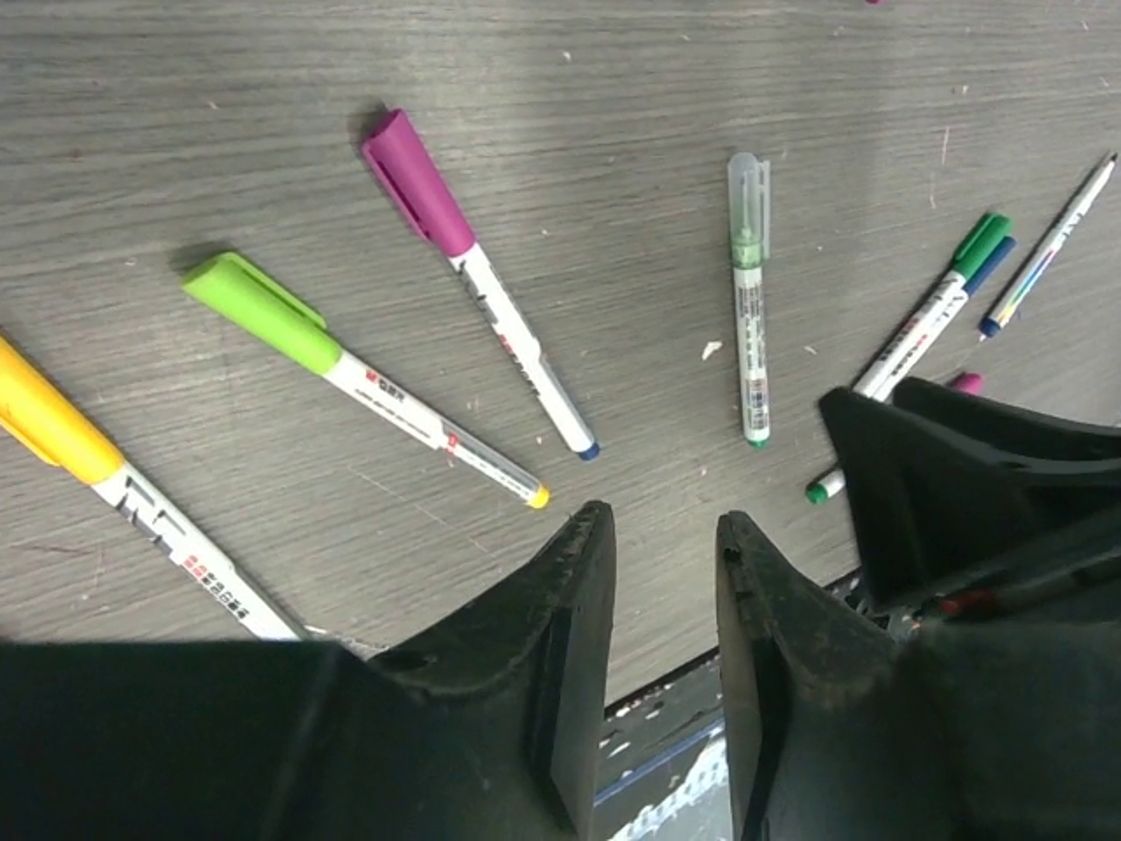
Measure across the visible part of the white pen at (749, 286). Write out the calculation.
True size ≈ 12.7 cm
Edges: (749, 153), (749, 442)
Apparent size = 442 − 153 = 289 px
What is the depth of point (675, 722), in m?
0.438
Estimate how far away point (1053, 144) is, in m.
0.411
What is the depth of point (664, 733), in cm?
43.6
